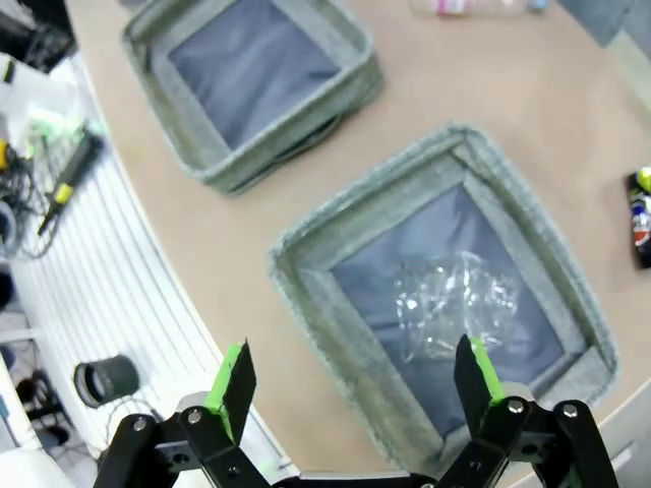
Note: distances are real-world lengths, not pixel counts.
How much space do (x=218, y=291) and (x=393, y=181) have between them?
0.22 metres

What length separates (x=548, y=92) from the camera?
13.31 inches

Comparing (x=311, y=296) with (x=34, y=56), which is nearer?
(x=311, y=296)

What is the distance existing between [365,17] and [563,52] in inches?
9.63

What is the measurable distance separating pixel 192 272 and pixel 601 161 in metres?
0.48

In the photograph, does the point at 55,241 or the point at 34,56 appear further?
the point at 34,56

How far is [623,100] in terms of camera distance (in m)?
0.32

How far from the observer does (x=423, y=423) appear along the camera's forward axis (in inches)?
13.55

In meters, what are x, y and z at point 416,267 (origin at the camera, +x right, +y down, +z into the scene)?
(0.091, 0.014, 0.358)

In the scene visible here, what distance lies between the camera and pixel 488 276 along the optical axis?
0.34 m

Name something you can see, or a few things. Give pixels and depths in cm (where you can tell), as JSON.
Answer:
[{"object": "clear plastic cup", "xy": [453, 306]}, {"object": "white slatted strip", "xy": [111, 295], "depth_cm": 61.0}]

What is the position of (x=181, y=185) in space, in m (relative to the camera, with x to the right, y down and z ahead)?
(-0.171, -0.081, 0.426)

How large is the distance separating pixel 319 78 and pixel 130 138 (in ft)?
0.88

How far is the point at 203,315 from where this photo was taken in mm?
411

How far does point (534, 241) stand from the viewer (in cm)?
31.2

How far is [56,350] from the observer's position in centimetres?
64.4

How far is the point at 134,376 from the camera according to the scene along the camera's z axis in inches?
22.99

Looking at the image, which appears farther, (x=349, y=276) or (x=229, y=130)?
(x=229, y=130)
